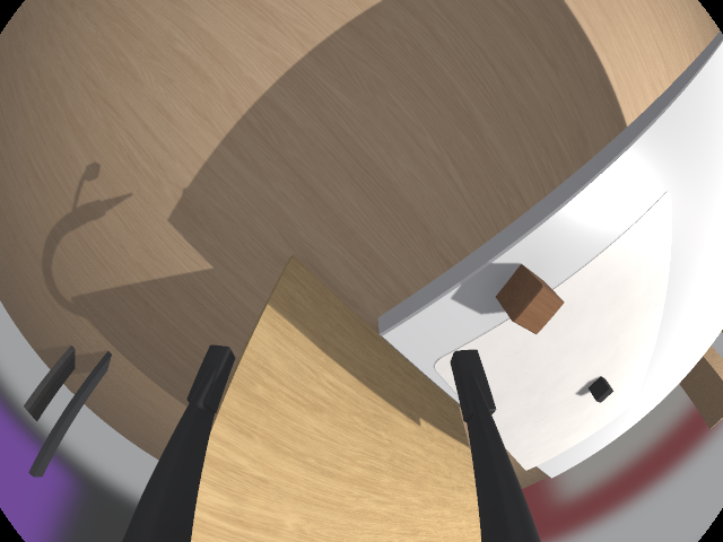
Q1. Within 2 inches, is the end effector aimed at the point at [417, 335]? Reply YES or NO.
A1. NO

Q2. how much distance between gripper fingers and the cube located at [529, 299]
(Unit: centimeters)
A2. 15.9

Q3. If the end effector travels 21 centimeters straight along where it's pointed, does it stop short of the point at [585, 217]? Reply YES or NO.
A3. NO

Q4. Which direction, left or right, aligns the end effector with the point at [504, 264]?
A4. right

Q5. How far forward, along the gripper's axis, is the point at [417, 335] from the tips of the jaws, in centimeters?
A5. 9.8

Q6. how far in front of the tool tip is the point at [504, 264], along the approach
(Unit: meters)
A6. 0.108

